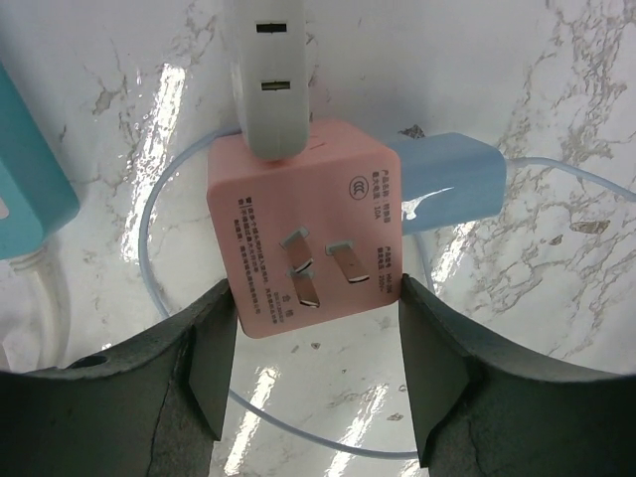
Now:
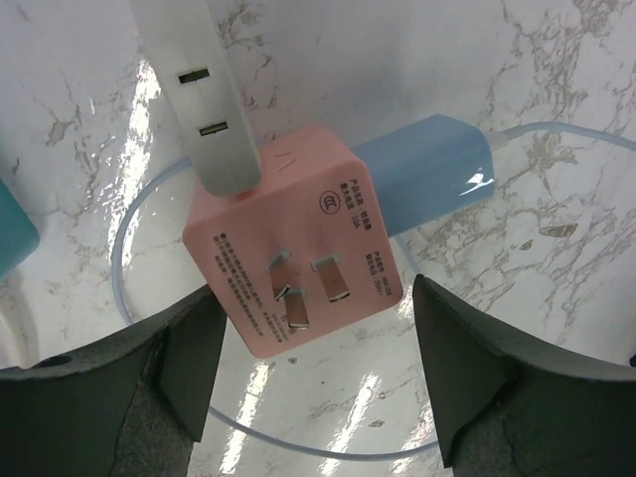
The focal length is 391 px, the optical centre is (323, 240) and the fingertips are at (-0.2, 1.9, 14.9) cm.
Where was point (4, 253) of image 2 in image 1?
[44, 217]
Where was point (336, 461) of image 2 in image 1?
[350, 455]
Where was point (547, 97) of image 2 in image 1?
[584, 88]
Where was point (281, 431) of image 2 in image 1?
[299, 419]
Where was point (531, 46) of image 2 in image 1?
[571, 34]
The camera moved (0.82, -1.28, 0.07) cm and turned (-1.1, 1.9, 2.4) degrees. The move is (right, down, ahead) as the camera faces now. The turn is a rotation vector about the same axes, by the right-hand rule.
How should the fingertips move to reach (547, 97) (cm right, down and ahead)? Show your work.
Match in image 1: (584, 88)
Lens distortion: small
With the camera's turn undone = (584, 88) rotated by (1.1, -1.9, -2.4) degrees = (561, 72)
Disparity in y = 72 − 97 = -25 px
Pixels from centre = 72 − 240 = -168 px
Depth = (focal length × move down − pixels from centre × move ahead) ÷ disparity = (391 × (-1.28) − (-168) × 0.07) ÷ (-25) = (-500.48 − (-11.76)) ÷ (-25) = -488.72 ÷ (-25) = 19.5 cm
Right of the camera = (x − centre x) × depth ÷ focal length = (547 − 323) × 19.5 ÷ 391 = 11.2 cm
Down from the camera = (y − centre y) × depth ÷ focal length = (97 − 240) × 19.5 ÷ 391 = -7.1 cm
Offset = (right, down, depth) − fingertips = (11.2, -7.1, 19.5) − (-0.2, 1.9, 14.9) = (11.4, -9.0, 4.6) cm
Between the fingers? no
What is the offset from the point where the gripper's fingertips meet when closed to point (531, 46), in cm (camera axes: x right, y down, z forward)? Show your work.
Match in image 1: (571, 34)
Lens distortion: small
With the camera's turn undone = (571, 34) rotated by (1.1, -1.9, -2.4) degrees = (547, 19)
Disparity in y = 19 − 46 = -27 px
Pixels from centre = 19 − 240 = -221 px
Depth = (focal length × move down − pixels from centre × move ahead) ÷ disparity = (391 × (-1.28) − (-221) × 0.07) ÷ (-27) = (-500.48 − (-15.47)) ÷ (-27) = -485.01 ÷ (-27) = 18.0 cm
Right of the camera = (x − centre x) × depth ÷ focal length = (531 − 323) × 18.0 ÷ 391 = 9.6 cm
Down from the camera = (y − centre y) × depth ÷ focal length = (46 − 240) × 18.0 ÷ 391 = -8.9 cm
Offset = (right, down, depth) − fingertips = (9.6, -8.9, 18.0) − (-0.2, 1.9, 14.9) = (9.8, -10.8, 3.1) cm
Between the fingers? no
